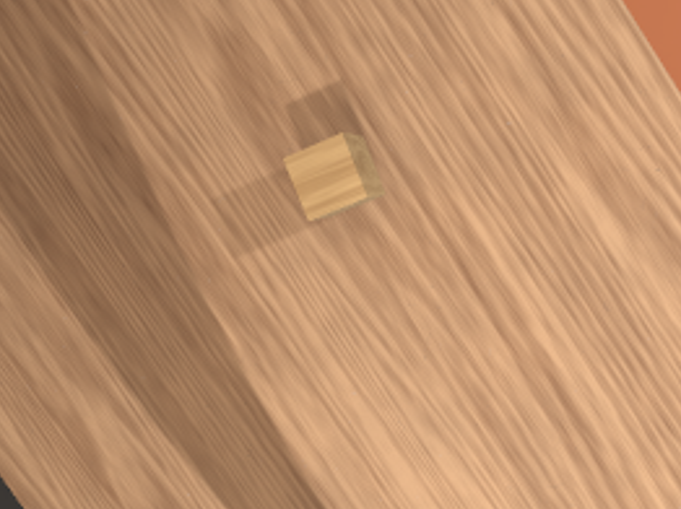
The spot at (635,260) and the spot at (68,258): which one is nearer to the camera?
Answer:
The spot at (635,260).
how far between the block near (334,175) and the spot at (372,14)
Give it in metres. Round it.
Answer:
0.11 m.
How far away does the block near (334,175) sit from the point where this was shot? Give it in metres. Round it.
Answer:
0.37 m.
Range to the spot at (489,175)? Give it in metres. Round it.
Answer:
0.38 m.
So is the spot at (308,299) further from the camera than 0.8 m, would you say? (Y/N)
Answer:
N.
